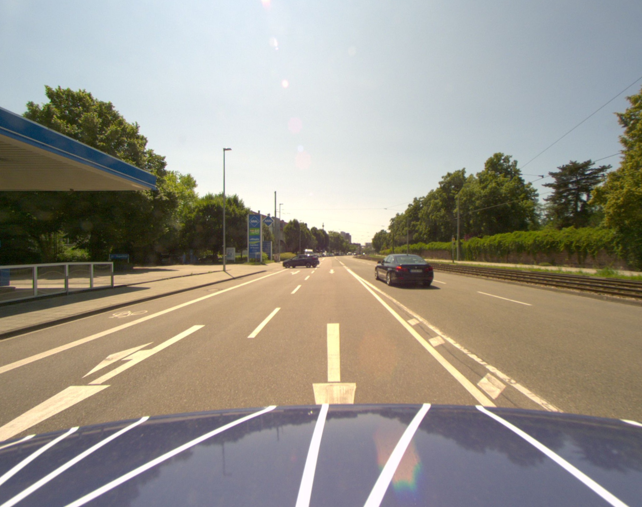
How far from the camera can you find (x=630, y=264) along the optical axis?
798 inches

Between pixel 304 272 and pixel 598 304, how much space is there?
65.1ft

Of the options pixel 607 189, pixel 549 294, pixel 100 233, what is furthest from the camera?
pixel 100 233

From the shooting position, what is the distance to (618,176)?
22592 mm

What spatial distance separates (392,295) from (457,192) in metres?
51.7

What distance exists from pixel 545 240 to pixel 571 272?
34.2 ft

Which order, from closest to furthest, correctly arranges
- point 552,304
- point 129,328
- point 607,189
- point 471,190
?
point 129,328 < point 552,304 < point 607,189 < point 471,190

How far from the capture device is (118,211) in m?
27.5

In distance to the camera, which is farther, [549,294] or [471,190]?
[471,190]

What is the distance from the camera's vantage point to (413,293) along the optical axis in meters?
11.1

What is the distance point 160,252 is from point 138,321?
43763 millimetres

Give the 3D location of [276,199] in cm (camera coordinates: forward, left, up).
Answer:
(4629, 684, 825)

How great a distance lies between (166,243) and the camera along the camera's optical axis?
148 ft

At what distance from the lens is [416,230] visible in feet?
254

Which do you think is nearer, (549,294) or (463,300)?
(463,300)

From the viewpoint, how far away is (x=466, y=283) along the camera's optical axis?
1409 centimetres

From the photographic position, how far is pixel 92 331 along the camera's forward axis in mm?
6870

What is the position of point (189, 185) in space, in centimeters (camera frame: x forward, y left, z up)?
(5321, 2309, 1183)

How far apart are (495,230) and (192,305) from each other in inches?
1854

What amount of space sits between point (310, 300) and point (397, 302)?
2.99 m

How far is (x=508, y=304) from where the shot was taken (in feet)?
28.5

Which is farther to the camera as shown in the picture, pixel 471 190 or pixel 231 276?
pixel 471 190

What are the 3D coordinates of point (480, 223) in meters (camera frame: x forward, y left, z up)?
(49.72, -26.72, 5.01)
